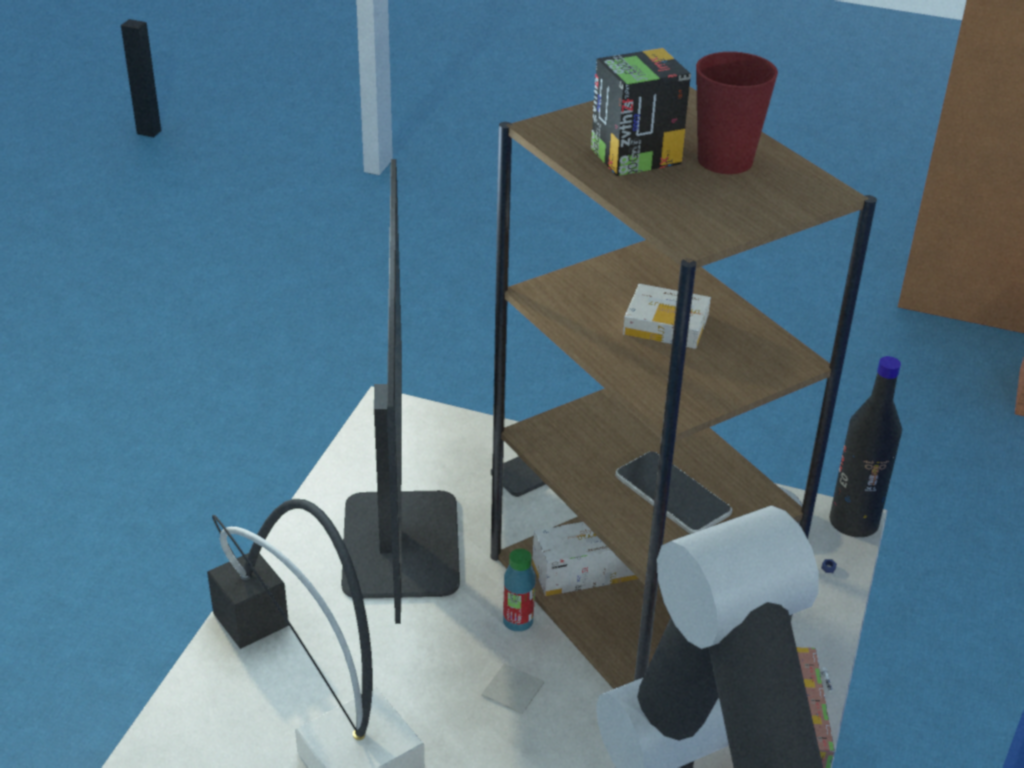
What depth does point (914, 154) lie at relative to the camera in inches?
200.38

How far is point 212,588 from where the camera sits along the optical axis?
6.546 feet

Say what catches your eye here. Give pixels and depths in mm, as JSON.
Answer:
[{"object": "phone", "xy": [684, 494], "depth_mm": 1888}]

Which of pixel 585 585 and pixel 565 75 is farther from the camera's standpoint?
pixel 565 75

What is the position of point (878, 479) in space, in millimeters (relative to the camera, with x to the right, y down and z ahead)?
(534, 139, 2125)

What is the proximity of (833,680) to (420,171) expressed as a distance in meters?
3.233

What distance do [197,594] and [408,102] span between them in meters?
2.504

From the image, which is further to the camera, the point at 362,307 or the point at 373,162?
the point at 373,162

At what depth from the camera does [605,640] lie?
2.005 metres

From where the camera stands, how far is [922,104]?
539.7 cm

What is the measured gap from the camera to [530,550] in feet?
7.026

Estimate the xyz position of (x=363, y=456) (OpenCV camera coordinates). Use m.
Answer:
(-0.236, 0.115, 2.317)

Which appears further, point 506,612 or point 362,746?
point 506,612

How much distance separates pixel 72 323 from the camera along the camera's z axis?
4173 millimetres

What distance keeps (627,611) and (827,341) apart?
90.91 inches

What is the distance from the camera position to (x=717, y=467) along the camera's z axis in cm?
194.4

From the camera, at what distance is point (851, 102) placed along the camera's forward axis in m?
5.396

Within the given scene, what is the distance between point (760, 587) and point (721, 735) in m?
0.343
